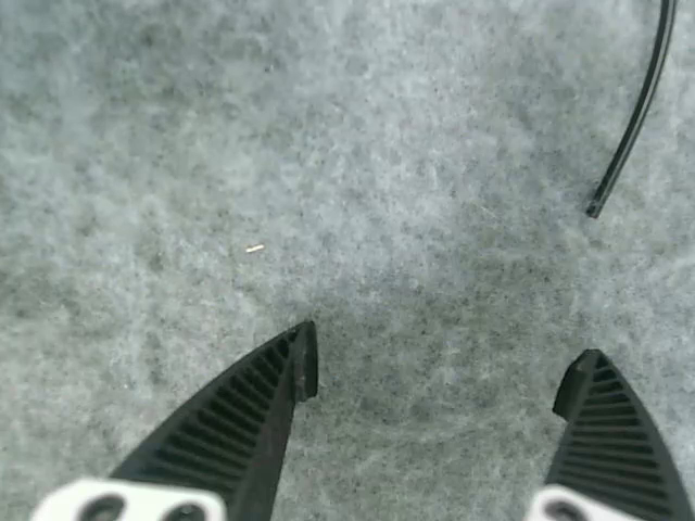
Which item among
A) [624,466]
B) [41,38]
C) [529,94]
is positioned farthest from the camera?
[529,94]

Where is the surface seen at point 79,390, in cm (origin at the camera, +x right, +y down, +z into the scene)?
(-6.7, 3.1, 11.7)

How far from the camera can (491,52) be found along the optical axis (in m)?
0.132

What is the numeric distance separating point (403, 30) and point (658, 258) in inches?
3.83

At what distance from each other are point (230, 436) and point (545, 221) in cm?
9.9

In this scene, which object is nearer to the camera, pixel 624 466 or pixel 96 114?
pixel 624 466

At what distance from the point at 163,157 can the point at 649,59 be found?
0.446 ft

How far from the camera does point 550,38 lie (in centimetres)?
13.4

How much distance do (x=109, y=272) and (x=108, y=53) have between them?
0.052 metres

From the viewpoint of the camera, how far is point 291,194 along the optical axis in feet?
0.408

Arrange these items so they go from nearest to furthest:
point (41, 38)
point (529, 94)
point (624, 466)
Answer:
point (624, 466) → point (41, 38) → point (529, 94)

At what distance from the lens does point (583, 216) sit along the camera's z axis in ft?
0.454

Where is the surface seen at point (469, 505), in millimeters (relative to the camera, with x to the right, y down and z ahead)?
(31, 67, 135)

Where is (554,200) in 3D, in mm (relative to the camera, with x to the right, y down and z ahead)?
(54, -17, 137)

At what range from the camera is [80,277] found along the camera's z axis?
0.383 ft

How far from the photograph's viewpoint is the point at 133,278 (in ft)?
0.390

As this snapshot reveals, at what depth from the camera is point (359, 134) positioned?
0.416ft

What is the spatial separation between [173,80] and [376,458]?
0.108m

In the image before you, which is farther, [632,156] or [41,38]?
[632,156]

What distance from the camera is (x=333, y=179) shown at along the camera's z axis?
126 millimetres

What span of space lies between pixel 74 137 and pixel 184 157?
0.082 feet

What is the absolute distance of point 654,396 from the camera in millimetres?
144

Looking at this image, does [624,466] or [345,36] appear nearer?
[624,466]
